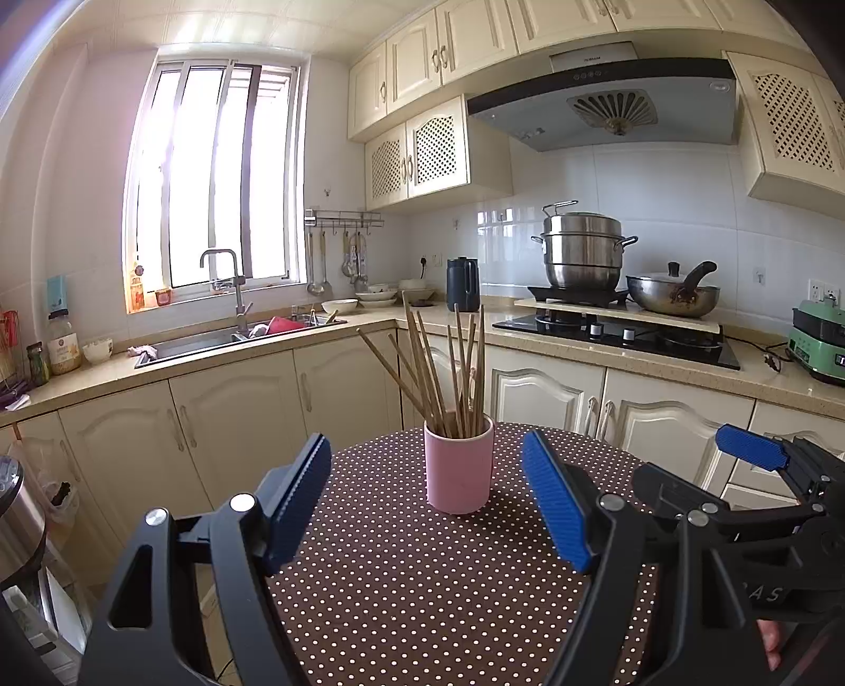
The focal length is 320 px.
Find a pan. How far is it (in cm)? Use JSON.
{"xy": [676, 295], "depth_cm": 65.0}
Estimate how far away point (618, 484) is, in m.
0.38
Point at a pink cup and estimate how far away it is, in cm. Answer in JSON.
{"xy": [458, 465], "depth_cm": 34.8}
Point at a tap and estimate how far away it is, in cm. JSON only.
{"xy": [240, 308], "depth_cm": 121.6}
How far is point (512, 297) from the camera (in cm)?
153.5
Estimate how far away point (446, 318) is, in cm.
122.0
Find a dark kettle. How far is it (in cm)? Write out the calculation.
Pixel: (463, 284)
Edges: (446, 285), (479, 284)
Span in the image = √((479 - 446)² + (285 - 284)²) = 33 px
Actual span ≈ 14.0 cm
Distance from the camera = focal length · actual span / span in the image = 320 · 14.0 / 33 = 135.8 cm
